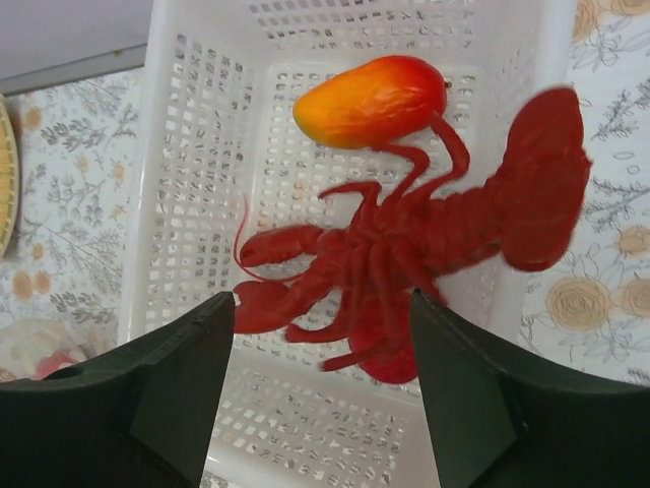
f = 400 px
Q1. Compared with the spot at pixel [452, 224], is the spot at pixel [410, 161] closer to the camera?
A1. no

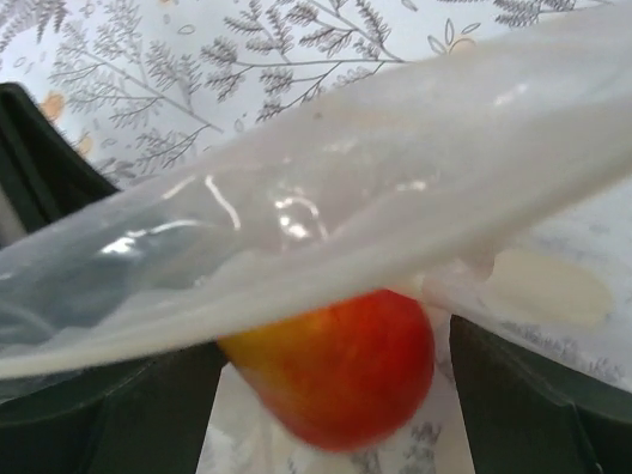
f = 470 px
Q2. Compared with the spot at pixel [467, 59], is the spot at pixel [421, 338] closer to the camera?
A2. yes

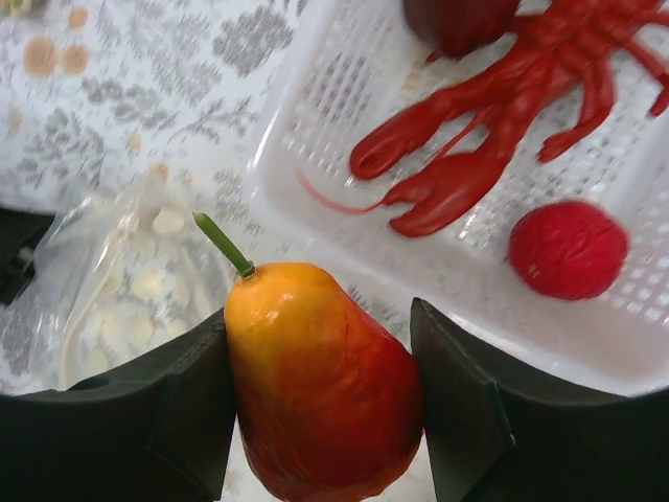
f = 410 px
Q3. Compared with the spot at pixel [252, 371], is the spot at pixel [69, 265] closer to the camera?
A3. no

